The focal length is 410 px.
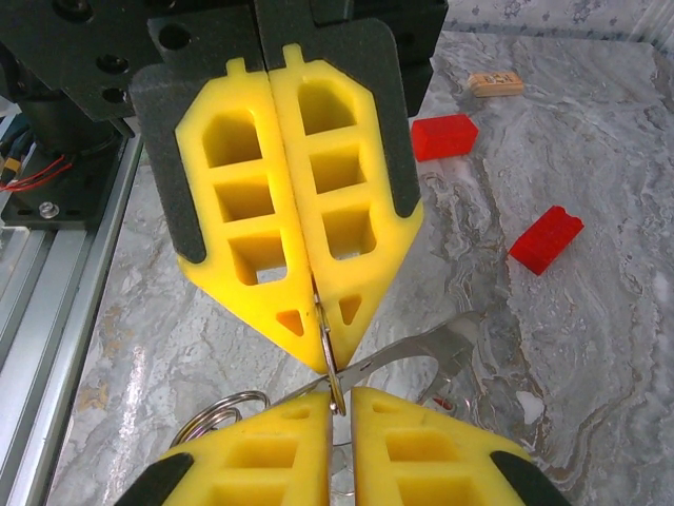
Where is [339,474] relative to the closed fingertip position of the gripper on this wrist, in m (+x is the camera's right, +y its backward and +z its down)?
(0.000, -0.146, 0.094)

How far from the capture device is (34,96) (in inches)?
11.55

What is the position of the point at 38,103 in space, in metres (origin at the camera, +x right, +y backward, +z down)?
(-0.222, -0.301, -0.111)

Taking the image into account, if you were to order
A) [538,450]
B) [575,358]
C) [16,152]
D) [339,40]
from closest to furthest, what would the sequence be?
[339,40] → [538,450] → [575,358] → [16,152]

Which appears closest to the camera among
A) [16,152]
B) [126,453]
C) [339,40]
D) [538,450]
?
[339,40]

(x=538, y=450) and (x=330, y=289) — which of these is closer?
(x=330, y=289)

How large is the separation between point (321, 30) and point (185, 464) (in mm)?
80

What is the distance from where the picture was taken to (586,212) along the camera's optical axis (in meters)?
0.39

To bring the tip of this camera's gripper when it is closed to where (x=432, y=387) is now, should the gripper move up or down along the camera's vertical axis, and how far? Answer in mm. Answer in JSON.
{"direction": "down", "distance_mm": 54}

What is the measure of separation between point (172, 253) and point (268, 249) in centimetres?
25.7

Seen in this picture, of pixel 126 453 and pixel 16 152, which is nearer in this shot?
pixel 126 453

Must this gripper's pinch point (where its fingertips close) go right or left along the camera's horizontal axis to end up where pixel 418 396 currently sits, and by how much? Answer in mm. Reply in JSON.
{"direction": "right", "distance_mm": 52}

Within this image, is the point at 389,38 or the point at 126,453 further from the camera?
the point at 126,453

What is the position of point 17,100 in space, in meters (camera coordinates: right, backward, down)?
(-0.230, -0.291, -0.109)

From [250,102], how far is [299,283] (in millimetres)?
36

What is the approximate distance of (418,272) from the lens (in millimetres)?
331

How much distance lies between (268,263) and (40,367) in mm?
250

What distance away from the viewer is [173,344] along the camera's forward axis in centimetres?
27.6

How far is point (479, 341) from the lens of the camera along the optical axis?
300 mm

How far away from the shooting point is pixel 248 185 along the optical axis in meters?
0.08

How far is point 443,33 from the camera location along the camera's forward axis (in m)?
0.58

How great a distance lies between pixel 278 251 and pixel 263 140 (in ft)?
0.08

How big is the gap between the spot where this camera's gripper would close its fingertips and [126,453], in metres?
0.20

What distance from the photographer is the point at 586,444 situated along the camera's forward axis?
263 mm

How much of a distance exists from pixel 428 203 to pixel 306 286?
12.28 inches

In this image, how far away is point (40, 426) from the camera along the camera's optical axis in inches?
9.40

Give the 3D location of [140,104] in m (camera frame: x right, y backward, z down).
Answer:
(-0.037, -0.076, -0.028)
